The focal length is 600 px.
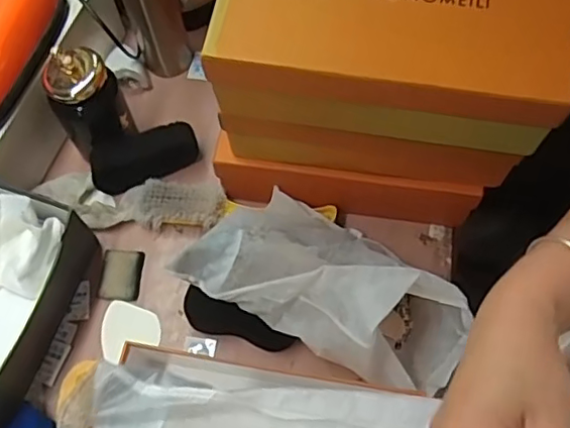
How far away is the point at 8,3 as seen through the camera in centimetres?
62.7

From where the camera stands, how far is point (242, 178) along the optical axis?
677 millimetres

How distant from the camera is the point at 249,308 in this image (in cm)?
61.5

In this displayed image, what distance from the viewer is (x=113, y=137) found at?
69.6cm

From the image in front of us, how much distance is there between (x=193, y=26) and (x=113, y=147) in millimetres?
218

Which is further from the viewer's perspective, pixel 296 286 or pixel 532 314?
pixel 296 286

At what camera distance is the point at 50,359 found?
0.65 meters

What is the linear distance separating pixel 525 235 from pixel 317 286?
31.00 inches

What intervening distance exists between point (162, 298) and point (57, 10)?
35.2 cm

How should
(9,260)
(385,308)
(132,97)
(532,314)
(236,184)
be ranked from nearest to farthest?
1. (532,314)
2. (385,308)
3. (9,260)
4. (236,184)
5. (132,97)

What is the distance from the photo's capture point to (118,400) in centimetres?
40.5

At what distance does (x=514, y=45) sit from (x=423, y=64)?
94 millimetres

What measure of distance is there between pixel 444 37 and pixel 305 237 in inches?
10.03

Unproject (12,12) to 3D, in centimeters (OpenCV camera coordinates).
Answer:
(-28.7, -21.2, 63.1)

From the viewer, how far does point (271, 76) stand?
0.48 meters

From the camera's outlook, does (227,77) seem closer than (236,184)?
Yes

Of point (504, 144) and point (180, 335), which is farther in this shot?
point (180, 335)

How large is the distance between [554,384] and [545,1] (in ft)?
1.37

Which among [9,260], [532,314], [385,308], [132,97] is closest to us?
[532,314]

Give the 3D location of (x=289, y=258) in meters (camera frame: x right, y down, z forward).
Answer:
(0.004, 0.045, 0.598)

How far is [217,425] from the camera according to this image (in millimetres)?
389

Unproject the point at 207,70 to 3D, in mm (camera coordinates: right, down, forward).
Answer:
(-65, -120, 499)

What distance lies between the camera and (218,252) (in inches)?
23.70
